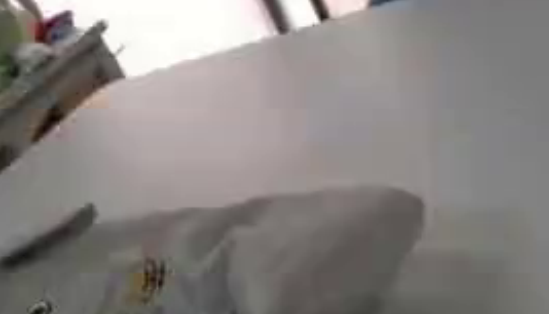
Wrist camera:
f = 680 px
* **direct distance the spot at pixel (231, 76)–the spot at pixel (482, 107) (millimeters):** 297
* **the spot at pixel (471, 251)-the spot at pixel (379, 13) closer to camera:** spot at pixel (471, 251)
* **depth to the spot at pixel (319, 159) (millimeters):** 395
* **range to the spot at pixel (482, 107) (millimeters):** 356
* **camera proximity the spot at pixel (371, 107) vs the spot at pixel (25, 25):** spot at pixel (371, 107)
